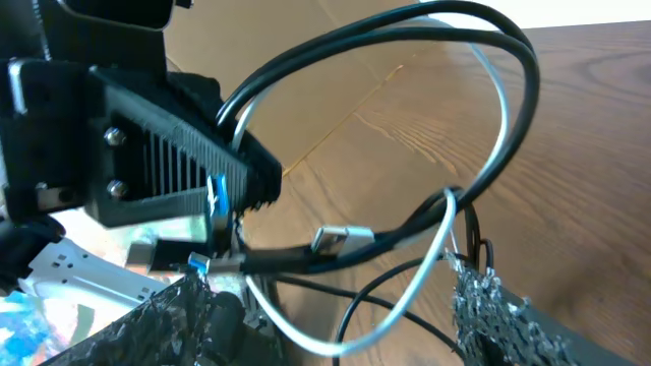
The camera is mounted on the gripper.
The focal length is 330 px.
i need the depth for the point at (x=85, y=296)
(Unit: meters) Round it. 0.39 m.
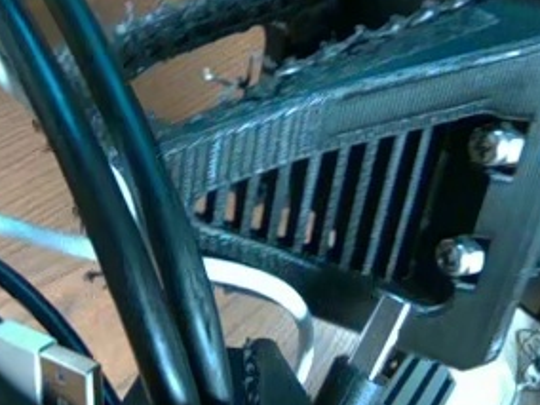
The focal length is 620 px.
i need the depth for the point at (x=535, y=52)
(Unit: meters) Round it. 0.09 m.
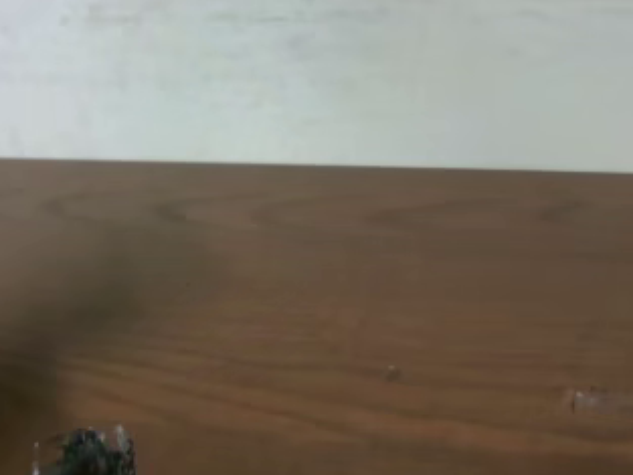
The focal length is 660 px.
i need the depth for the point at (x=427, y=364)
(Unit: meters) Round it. 0.38 m.
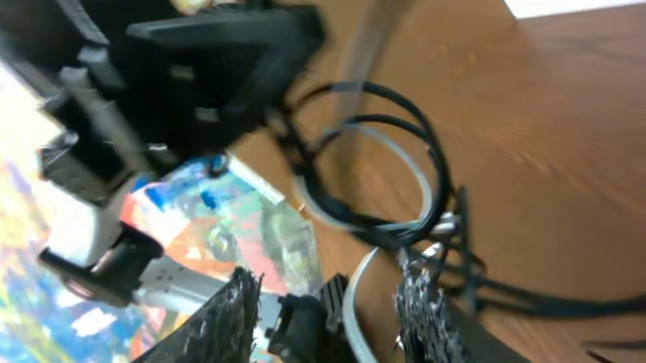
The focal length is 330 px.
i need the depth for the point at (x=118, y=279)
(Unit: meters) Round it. 0.41 m.
